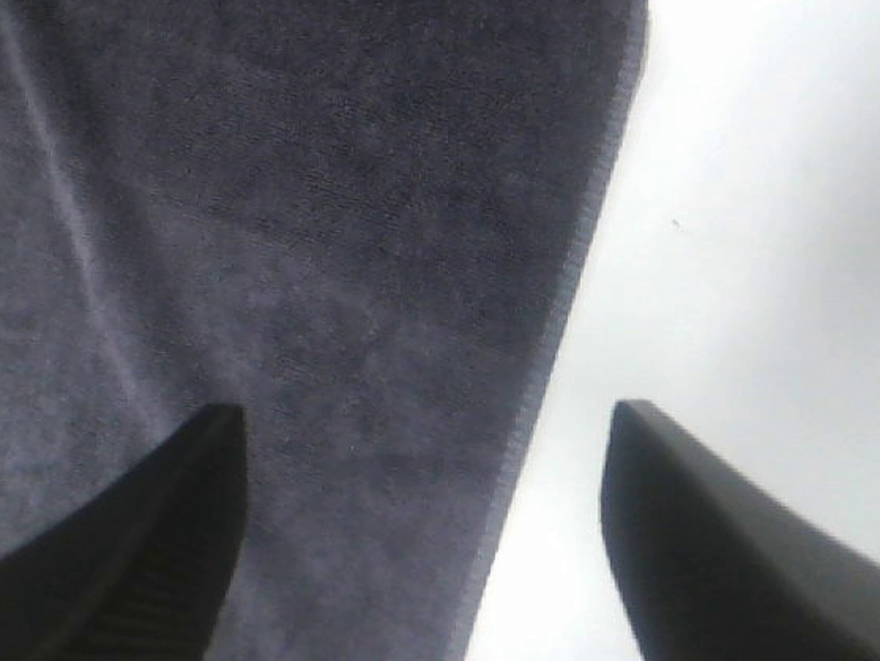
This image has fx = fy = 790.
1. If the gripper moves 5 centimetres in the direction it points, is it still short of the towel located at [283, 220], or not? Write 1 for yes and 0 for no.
1
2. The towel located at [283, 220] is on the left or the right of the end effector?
left
